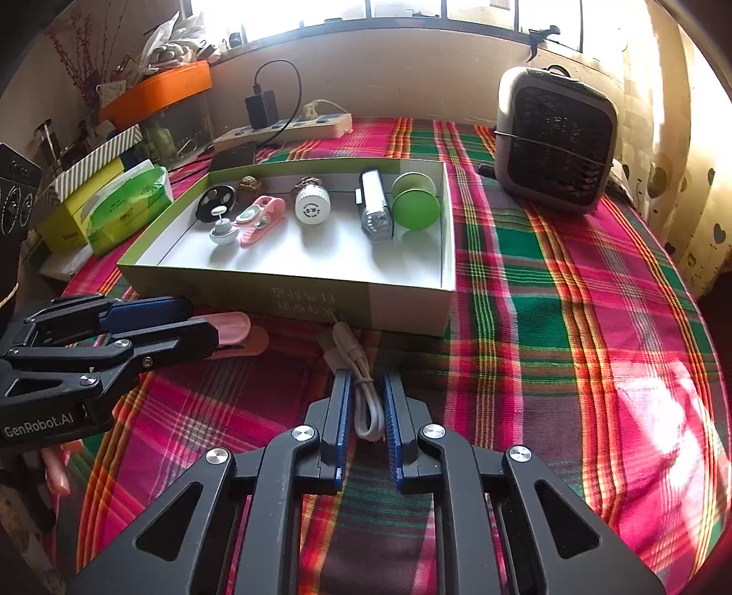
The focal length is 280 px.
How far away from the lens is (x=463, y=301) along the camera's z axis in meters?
0.16

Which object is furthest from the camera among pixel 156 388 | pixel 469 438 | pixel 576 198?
pixel 576 198

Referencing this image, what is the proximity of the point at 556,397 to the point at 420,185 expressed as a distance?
0.552 feet

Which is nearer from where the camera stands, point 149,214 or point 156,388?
point 156,388

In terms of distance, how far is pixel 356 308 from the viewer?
0.449 feet

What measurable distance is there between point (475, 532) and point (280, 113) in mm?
677

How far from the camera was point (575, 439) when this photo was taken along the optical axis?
0.319 feet

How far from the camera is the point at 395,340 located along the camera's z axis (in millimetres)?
143

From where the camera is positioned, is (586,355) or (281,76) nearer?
(586,355)

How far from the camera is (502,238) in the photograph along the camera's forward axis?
0.19 meters

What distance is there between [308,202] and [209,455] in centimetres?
18.0

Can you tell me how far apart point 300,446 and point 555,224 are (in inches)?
10.12

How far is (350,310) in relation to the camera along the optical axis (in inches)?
5.45

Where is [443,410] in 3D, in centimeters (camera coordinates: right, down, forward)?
(3.6, 4.7, 11.8)

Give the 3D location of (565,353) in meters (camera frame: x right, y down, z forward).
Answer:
(0.114, 0.026, 0.128)

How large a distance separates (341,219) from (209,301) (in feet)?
0.39

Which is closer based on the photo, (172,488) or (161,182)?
(172,488)

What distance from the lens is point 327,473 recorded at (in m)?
0.07

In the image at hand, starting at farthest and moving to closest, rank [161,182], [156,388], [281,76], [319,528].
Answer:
[281,76] → [161,182] → [156,388] → [319,528]

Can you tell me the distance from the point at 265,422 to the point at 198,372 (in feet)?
0.18

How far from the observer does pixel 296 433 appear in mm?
79

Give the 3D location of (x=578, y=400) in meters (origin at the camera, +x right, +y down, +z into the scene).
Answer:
(0.111, 0.049, 0.109)

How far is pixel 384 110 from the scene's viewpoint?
18.03 inches
